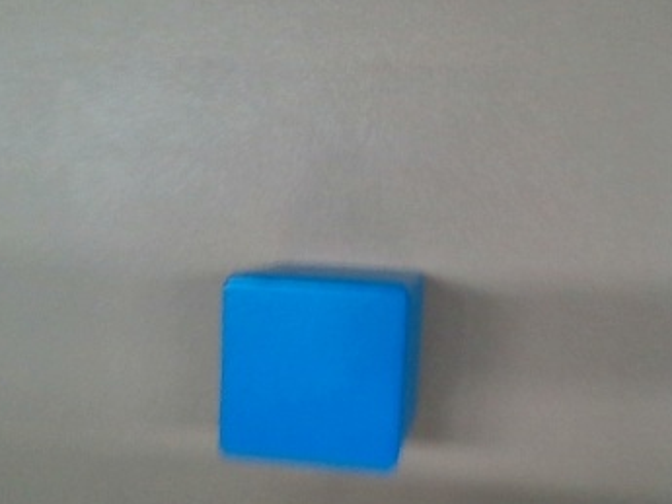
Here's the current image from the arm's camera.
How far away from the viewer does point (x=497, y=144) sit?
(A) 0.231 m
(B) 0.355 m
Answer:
A
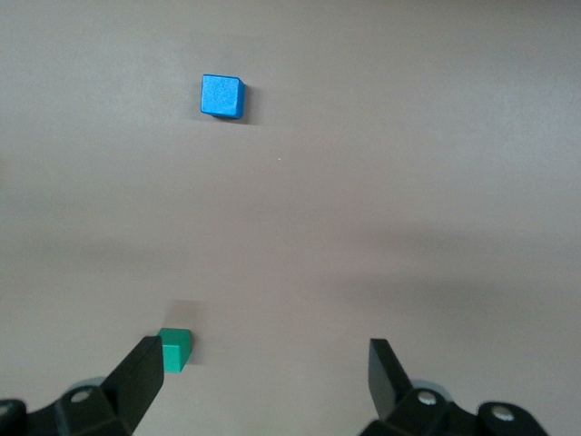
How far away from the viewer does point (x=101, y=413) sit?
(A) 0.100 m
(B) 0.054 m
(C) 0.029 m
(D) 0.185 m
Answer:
A
